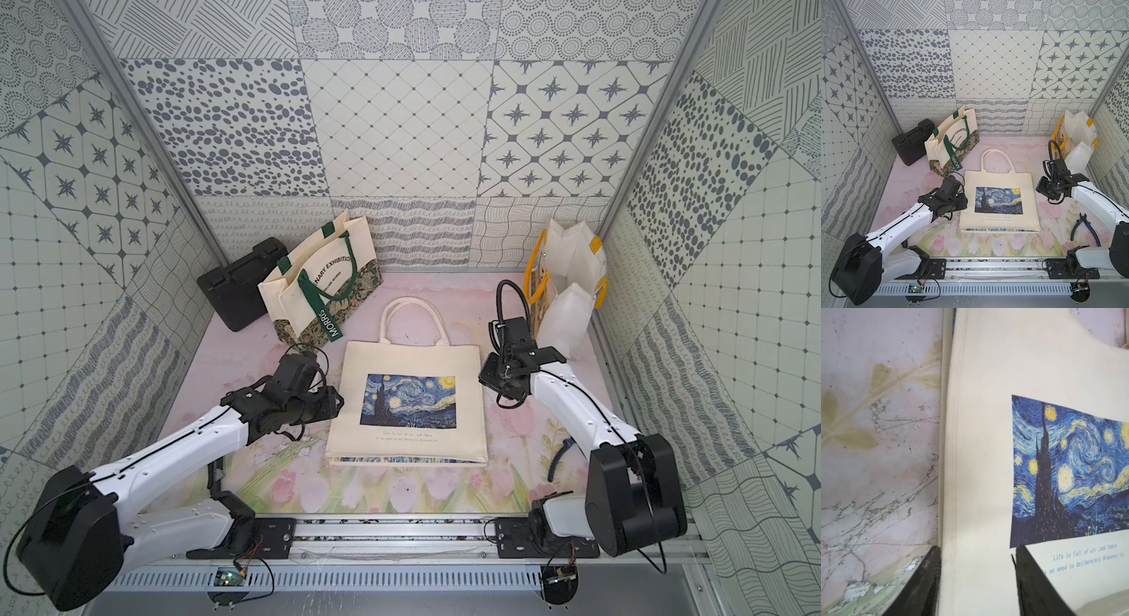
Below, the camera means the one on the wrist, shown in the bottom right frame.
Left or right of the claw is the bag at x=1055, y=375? It's right for the bag at x=1055, y=375.
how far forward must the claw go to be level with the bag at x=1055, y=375 About 16.0 cm, forward only.
